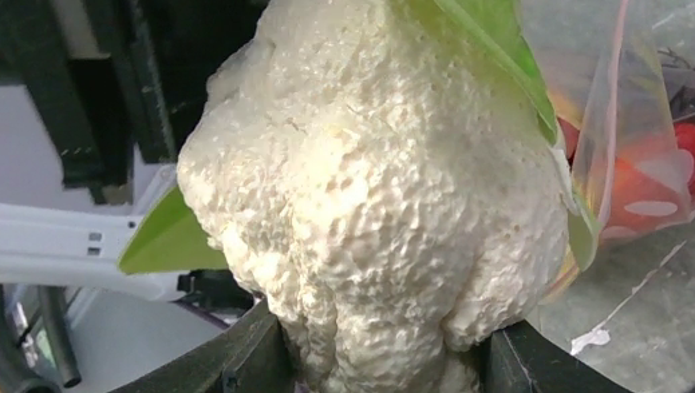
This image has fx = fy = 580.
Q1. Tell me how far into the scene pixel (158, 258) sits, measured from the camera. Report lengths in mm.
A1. about 204mm

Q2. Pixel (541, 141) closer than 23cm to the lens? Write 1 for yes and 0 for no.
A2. 1

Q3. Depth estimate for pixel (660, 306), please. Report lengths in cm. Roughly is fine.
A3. about 37cm

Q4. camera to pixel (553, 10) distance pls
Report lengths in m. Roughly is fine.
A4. about 0.47m

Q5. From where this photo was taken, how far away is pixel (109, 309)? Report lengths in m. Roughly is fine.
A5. about 0.80m

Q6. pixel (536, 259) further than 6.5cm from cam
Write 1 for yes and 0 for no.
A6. 1

